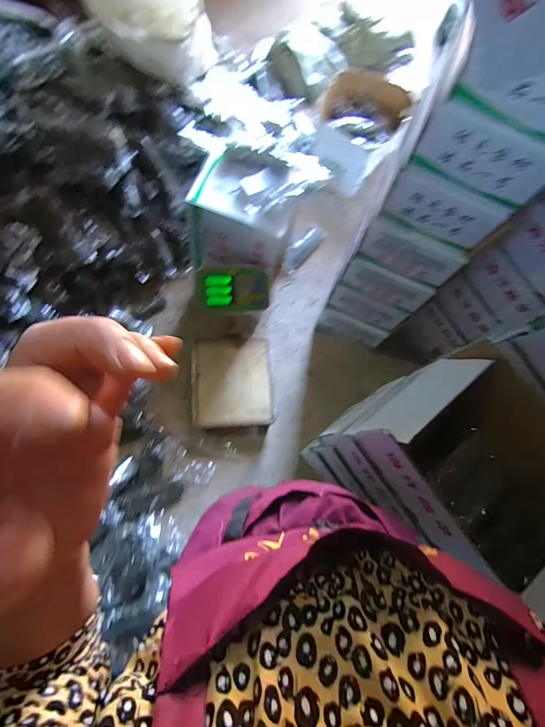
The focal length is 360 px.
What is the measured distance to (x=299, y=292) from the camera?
5.258ft

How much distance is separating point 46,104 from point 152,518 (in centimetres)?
128.0

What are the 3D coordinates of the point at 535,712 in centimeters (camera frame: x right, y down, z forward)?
(12.1, 16.1, 16.5)

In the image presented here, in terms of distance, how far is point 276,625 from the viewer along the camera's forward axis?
0.693 feet

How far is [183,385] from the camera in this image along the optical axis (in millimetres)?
1395

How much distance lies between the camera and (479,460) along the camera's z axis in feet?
2.659

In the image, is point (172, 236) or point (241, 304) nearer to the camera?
point (241, 304)

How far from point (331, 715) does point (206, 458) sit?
1.174 metres

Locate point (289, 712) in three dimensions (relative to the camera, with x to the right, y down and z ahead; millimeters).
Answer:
(8, 175, 180)

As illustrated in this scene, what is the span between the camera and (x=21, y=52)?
0.977 m

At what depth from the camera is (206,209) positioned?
104.4cm

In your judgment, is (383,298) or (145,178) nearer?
(383,298)

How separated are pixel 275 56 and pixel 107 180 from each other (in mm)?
1377

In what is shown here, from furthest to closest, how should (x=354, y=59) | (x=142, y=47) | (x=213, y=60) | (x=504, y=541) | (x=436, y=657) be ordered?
(x=354, y=59)
(x=213, y=60)
(x=142, y=47)
(x=504, y=541)
(x=436, y=657)

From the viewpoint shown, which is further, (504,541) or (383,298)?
(383,298)

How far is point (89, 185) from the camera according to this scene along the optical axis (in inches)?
46.03

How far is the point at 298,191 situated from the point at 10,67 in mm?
837

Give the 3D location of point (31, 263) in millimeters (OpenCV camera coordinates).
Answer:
(-786, -327, 1170)

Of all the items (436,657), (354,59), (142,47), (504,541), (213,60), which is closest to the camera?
(436,657)

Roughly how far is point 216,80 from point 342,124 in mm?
609

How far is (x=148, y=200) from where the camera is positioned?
1311mm

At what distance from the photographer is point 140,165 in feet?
4.229

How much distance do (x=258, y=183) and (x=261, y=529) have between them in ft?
3.146
